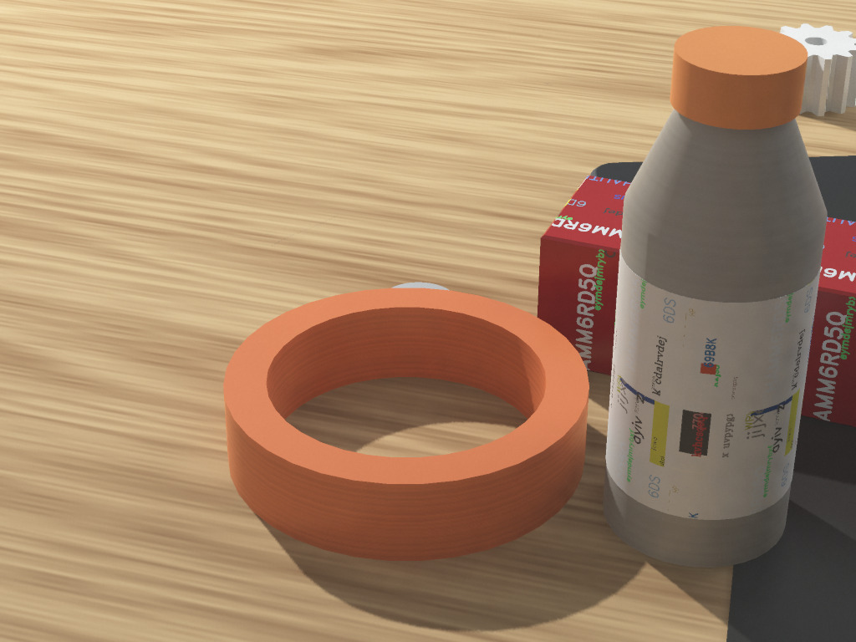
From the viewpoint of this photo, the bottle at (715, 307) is 15.9 inches away.
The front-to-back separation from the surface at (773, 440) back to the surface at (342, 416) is 2.9 inches.
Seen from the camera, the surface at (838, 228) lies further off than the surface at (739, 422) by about 3.5 inches.
